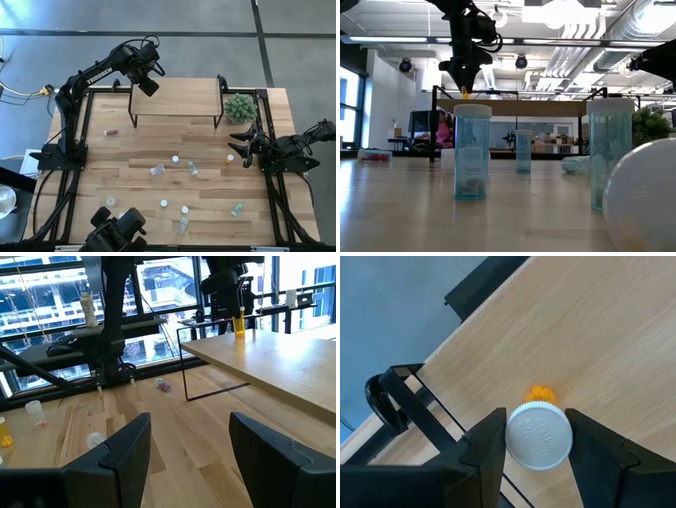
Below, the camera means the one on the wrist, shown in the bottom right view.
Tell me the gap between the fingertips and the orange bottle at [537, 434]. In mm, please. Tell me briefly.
The distance separating the orange bottle at [537, 434] from the fingertips is 20 mm.
